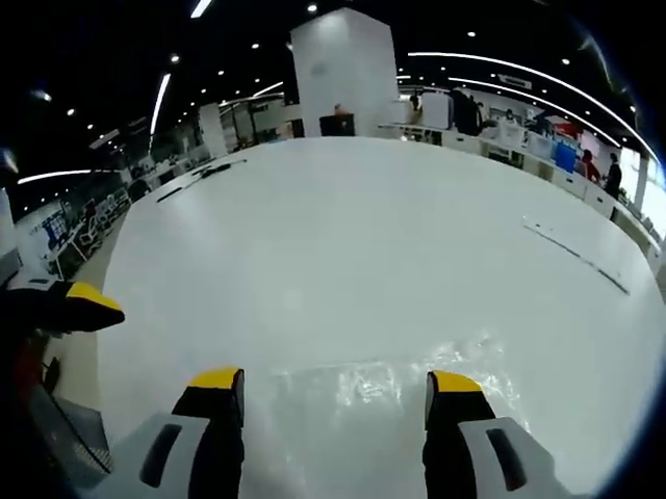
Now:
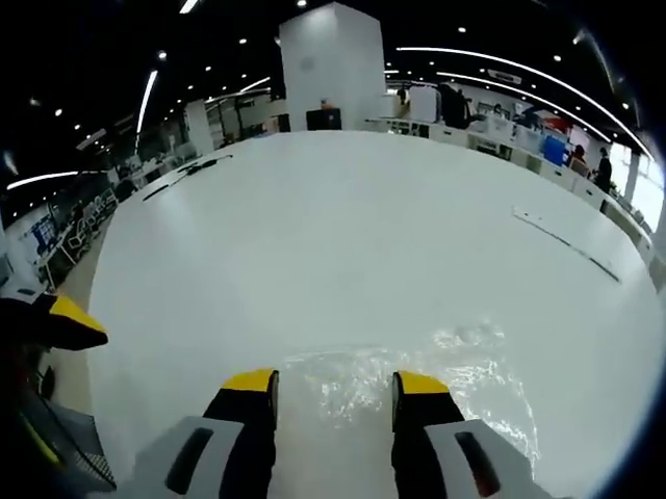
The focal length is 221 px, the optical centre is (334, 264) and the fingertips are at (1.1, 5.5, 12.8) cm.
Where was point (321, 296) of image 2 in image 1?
[333, 306]
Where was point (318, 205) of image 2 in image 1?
[333, 215]
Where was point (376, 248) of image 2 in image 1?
[387, 260]
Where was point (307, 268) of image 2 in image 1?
[321, 278]
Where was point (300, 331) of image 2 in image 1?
[312, 339]
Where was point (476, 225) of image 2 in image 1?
[486, 237]
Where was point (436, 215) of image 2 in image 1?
[447, 227]
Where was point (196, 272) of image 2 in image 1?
[211, 277]
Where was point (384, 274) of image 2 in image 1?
[394, 287]
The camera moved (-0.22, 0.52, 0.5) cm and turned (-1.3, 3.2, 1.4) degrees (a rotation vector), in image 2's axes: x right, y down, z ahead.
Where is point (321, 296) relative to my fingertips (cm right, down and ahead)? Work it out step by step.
Same point in image 1: (333, 306)
Lens distortion: small
Corrected for the turn = (333, 306) rotated by (1.3, -3.2, -1.4) degrees = (322, 301)
Disparity in y = 301 - 296 = 5 px, too small to triangulate
Estimated depth ≈ 17.9 cm
Right of the camera = (x - centre x) * depth / focal length = (321 - 334) * 17.9 / 221 = -1.1 cm
Down from the camera = (y - centre y) * depth / focal length = (296 - 264) * 17.9 / 221 = 2.6 cm
Offset = (right, down, depth) - fingertips = (-1.1, 2.6, 17.9) - (1.1, 5.5, 12.8) = (-2.2, -2.9, 5.1) cm
Between the fingers? no
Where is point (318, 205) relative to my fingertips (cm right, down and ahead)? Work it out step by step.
Same point in image 1: (333, 215)
Lens distortion: small
Corrected for the turn = (333, 215) rotated by (1.3, -3.2, -1.4) degrees = (319, 210)
Disparity in y = 210 - 205 = 5 px, too small to triangulate
Estimated depth ≈ 30.7 cm
Right of the camera ≈ -2.2 cm
Down from the camera ≈ -8.5 cm
Offset = (right, down, depth) - fingertips = (-2.2, -8.5, 30.7) - (1.1, 5.5, 12.8) = (-3.3, -14.0, 17.9) cm
Between the fingers? no
